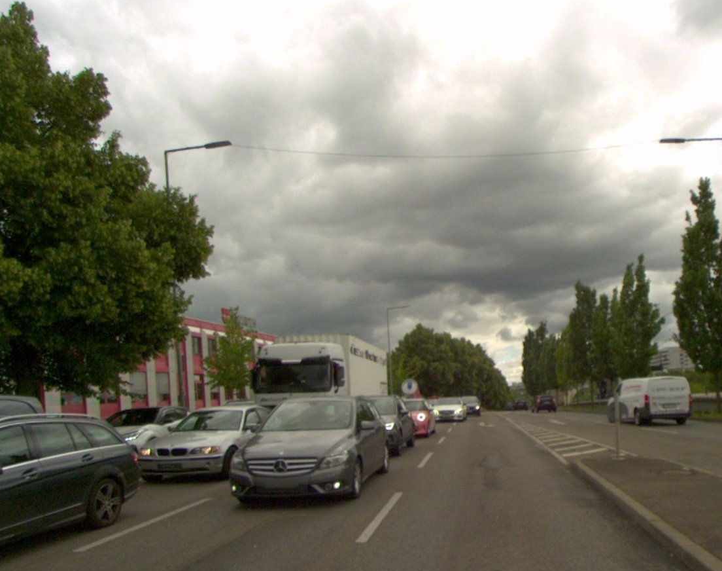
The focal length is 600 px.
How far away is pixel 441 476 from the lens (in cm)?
1108

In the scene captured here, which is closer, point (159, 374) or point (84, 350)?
point (84, 350)

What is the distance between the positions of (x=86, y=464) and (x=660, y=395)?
708 inches

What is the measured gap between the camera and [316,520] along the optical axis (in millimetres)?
7782

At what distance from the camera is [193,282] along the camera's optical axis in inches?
804

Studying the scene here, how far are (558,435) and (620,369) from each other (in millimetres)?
18259

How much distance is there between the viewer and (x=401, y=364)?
74.7 meters

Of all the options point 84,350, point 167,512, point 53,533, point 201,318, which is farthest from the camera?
point 201,318

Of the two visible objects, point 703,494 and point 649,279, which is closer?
point 703,494

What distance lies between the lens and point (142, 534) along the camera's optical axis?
7818 mm

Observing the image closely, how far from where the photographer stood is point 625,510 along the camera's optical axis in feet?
21.1

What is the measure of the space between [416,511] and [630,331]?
30.5m

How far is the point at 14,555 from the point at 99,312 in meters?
10.2

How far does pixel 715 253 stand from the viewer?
2372 centimetres

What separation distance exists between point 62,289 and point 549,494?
12.8 metres

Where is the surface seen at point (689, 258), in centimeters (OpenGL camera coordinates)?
(1499, 141, -2536)

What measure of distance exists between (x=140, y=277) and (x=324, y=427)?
7.69 m

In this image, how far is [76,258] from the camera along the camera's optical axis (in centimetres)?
1597

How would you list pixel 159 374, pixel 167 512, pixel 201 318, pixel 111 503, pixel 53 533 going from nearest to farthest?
pixel 53 533, pixel 111 503, pixel 167 512, pixel 159 374, pixel 201 318

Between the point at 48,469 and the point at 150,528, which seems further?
the point at 150,528

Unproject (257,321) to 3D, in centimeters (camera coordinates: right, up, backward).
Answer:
(-892, -356, -5851)

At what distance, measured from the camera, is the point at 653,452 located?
12766mm

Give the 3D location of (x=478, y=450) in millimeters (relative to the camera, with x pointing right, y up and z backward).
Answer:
(3214, -4416, -15359)
